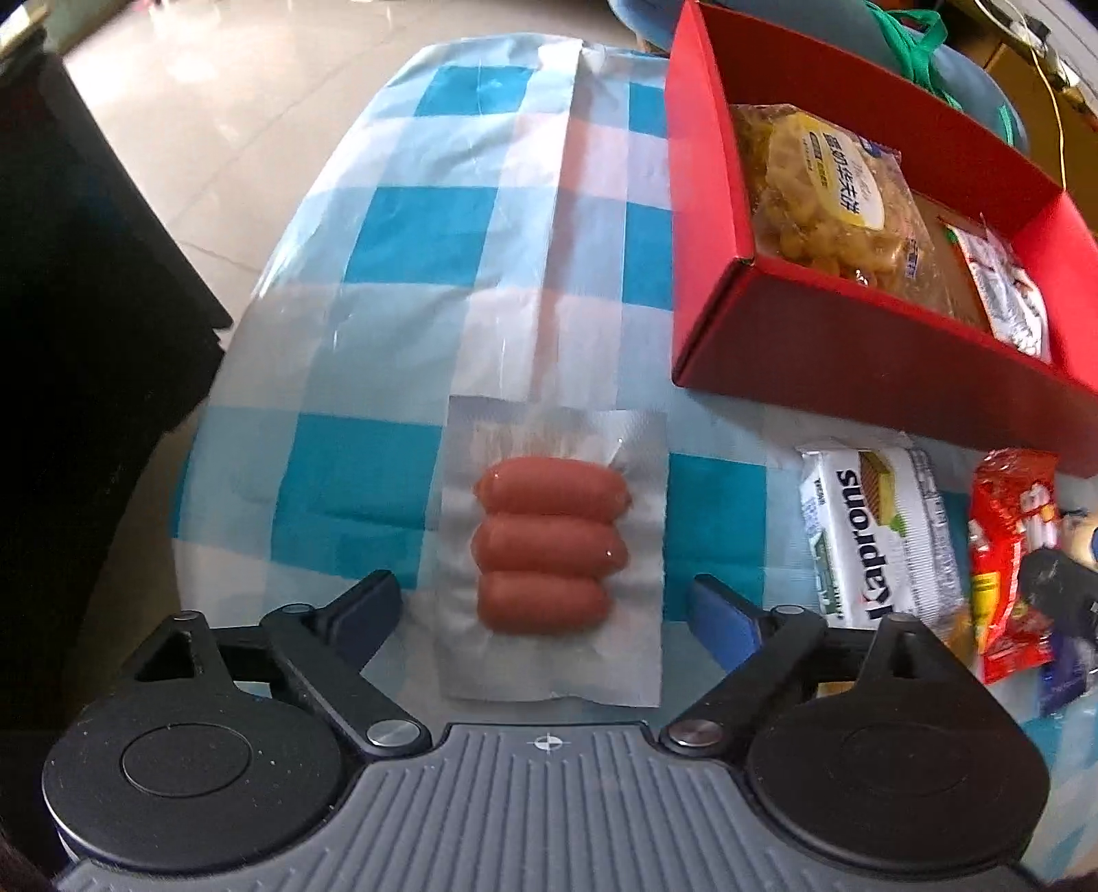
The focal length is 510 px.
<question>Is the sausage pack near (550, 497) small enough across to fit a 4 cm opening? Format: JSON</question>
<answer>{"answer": false}</answer>
